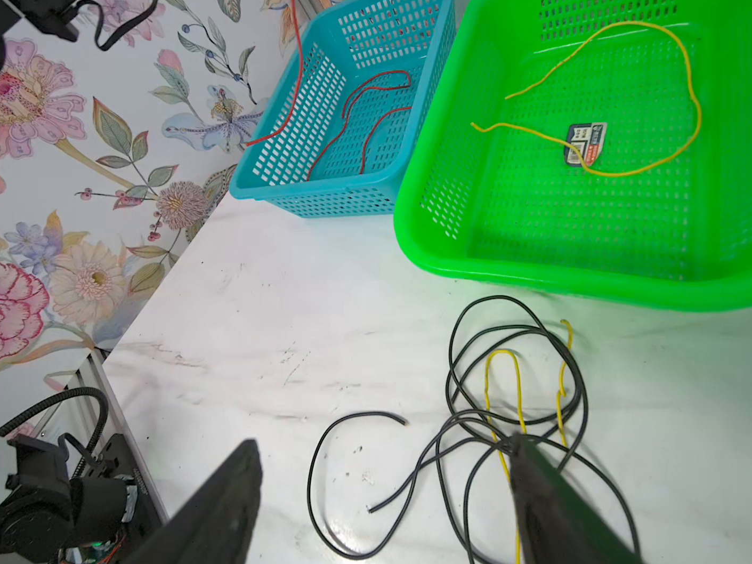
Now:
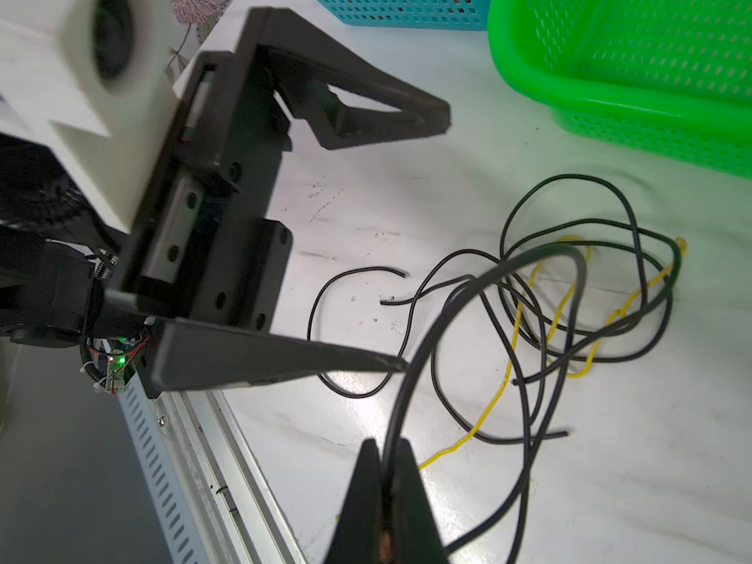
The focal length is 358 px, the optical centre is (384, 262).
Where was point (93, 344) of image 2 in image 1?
[64, 556]
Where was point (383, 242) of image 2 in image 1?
[348, 394]
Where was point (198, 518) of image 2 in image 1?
out of view
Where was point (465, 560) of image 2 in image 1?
out of view
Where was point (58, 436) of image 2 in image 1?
out of view
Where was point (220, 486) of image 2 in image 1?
out of view
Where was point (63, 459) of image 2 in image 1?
out of view
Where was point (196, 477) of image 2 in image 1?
out of view
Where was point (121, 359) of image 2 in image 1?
out of view
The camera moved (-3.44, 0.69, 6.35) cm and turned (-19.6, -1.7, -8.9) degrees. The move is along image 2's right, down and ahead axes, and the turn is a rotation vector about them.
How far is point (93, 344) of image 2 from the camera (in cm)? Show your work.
In image 1: (64, 556)
Lens distortion: small, but non-square pixels can throw off triangulation
Depth by eye ≈ 46.5 cm
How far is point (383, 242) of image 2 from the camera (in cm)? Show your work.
In image 1: (348, 394)
Lens distortion: small, but non-square pixels can throw off triangulation
Depth by eye ≈ 33.0 cm
